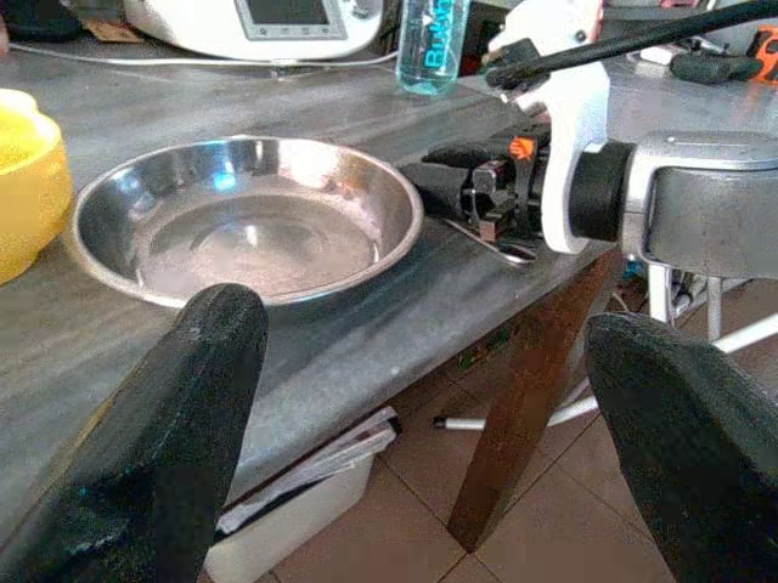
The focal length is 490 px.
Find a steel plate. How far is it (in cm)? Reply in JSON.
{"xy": [244, 219], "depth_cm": 27.2}
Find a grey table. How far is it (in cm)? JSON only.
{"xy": [364, 328], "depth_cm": 22.2}
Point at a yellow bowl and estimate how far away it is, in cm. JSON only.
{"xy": [26, 182], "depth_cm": 19.0}
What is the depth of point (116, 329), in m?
0.204
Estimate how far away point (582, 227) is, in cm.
23.4
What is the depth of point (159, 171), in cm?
26.1
